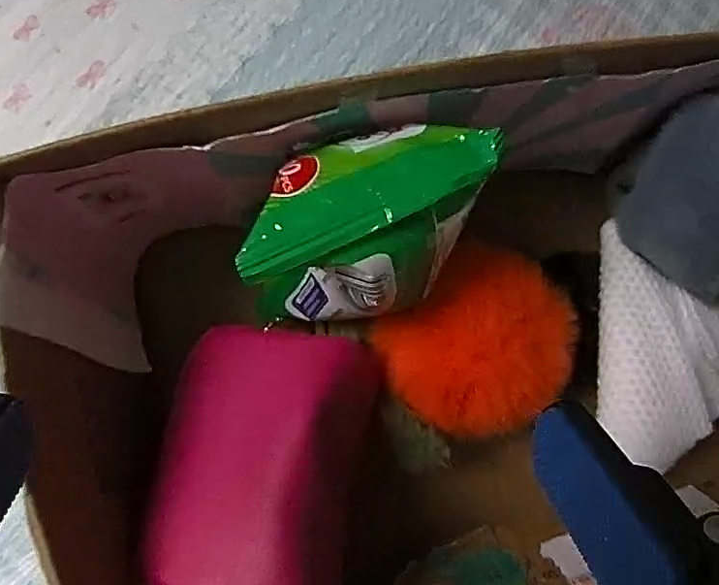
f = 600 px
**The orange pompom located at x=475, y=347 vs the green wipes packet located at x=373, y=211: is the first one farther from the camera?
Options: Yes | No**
Yes

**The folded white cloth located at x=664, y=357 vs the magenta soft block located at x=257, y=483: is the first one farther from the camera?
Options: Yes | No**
Yes

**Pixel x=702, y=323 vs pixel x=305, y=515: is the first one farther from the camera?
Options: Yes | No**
Yes

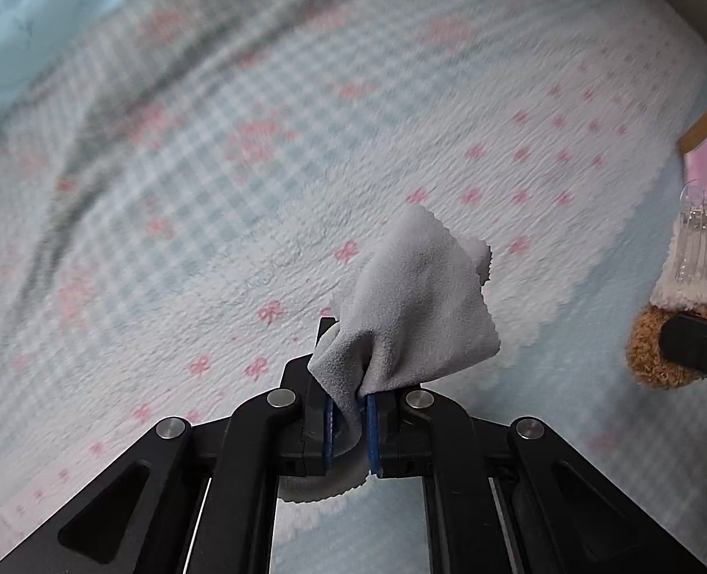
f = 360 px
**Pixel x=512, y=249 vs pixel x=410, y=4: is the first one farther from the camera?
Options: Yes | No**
No

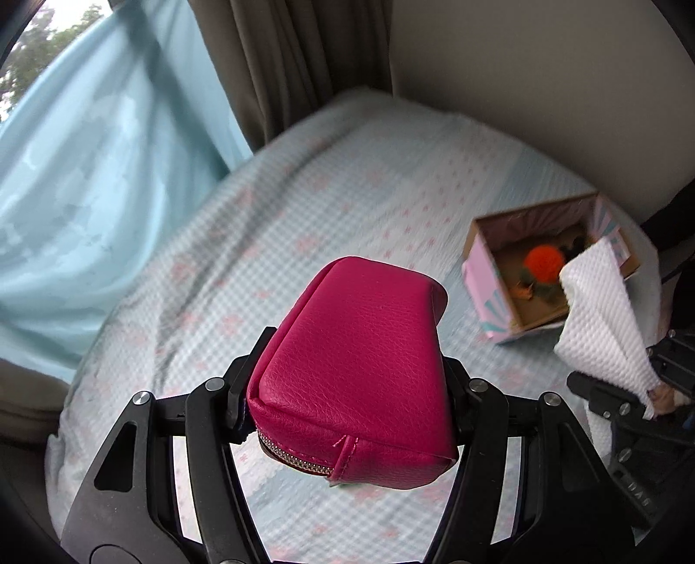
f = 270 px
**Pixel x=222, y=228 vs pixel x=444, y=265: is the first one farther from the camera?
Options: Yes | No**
Yes

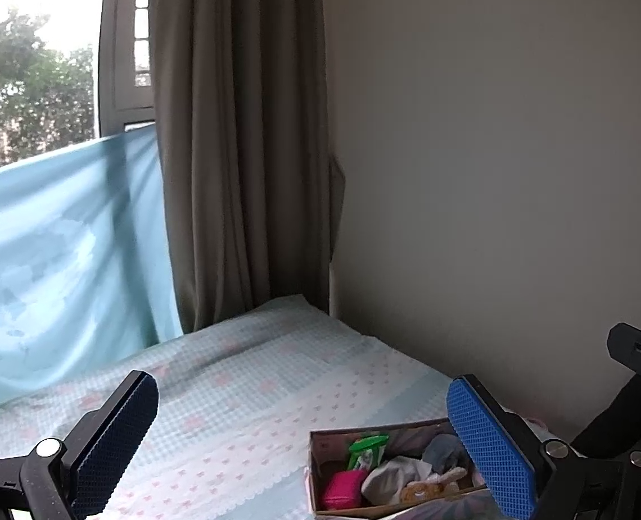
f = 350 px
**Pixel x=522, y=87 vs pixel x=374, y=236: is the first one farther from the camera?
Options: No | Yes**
No

